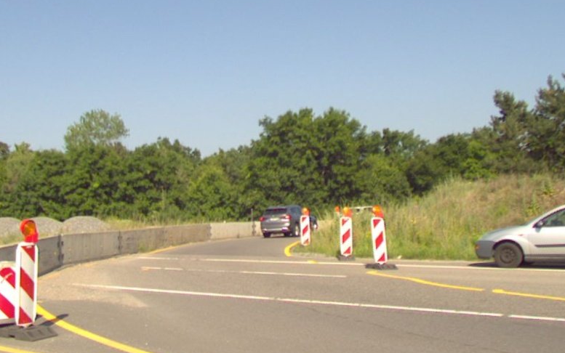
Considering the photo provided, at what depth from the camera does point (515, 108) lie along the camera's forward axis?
4732 cm

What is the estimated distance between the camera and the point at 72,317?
10374 mm

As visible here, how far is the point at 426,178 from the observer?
70.3 m

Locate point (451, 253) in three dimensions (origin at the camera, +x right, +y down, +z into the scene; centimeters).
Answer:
(450, 206, 2027)

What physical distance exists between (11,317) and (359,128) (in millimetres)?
62303

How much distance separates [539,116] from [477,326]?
3708 cm

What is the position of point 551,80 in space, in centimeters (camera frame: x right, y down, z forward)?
(1522, -525, 4422)

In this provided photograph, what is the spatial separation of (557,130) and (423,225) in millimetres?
20448

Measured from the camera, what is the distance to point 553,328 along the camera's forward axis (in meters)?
8.62

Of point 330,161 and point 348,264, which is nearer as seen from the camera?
point 348,264

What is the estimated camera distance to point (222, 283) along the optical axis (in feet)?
46.9

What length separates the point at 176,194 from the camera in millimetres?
67165

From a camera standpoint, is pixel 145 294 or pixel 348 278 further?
pixel 348 278

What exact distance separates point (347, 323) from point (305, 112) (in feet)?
204

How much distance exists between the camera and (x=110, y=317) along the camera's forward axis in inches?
406

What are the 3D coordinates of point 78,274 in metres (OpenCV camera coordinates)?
(-5.03, 2.32, 17.28)

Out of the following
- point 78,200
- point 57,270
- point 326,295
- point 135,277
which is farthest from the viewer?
point 78,200

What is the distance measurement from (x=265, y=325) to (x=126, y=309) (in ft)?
9.27

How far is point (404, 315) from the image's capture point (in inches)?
384

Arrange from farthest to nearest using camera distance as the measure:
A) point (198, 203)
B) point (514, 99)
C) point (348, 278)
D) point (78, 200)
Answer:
point (198, 203), point (78, 200), point (514, 99), point (348, 278)

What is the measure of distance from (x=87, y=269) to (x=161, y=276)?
3587mm

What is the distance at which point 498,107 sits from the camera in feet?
154

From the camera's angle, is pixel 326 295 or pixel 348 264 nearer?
pixel 326 295
